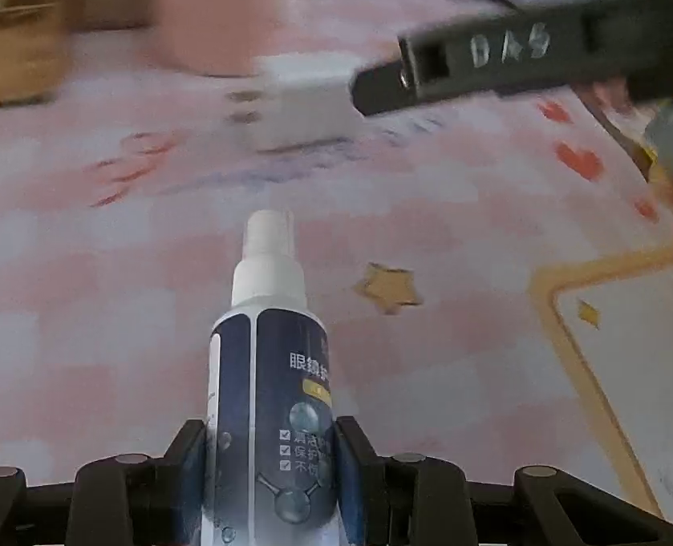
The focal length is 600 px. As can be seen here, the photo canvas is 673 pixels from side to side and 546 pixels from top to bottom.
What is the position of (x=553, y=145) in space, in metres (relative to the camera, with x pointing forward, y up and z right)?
(0.348, 0.078, 0.135)

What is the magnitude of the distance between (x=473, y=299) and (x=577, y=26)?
13.8 centimetres

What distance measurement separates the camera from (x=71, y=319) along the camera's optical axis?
0.204m

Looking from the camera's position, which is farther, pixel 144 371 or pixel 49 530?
pixel 144 371

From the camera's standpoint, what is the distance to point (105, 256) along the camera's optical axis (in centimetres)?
22.6

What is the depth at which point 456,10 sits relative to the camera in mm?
452

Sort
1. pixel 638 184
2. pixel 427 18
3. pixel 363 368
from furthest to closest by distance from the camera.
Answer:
pixel 427 18, pixel 638 184, pixel 363 368

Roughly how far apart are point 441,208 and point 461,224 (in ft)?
0.041

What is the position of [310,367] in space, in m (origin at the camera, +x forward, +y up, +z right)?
(0.140, -0.022, -0.006)

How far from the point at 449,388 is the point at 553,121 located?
228 mm

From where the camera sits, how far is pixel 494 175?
31.3 cm

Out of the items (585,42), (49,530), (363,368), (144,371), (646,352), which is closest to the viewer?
(49,530)

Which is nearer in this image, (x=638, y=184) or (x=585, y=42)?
(x=585, y=42)

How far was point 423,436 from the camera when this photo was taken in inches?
8.09

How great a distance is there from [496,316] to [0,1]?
0.953 ft

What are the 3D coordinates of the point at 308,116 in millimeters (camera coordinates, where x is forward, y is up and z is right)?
(275, 73, -12)

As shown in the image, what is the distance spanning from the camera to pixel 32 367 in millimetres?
189

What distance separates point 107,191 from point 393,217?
129 mm

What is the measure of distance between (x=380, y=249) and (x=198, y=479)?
16.0 cm

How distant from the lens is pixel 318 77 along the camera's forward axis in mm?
261

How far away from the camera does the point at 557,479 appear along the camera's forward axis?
9.2cm

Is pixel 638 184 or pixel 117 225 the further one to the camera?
pixel 638 184

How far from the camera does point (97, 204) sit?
24.2 centimetres
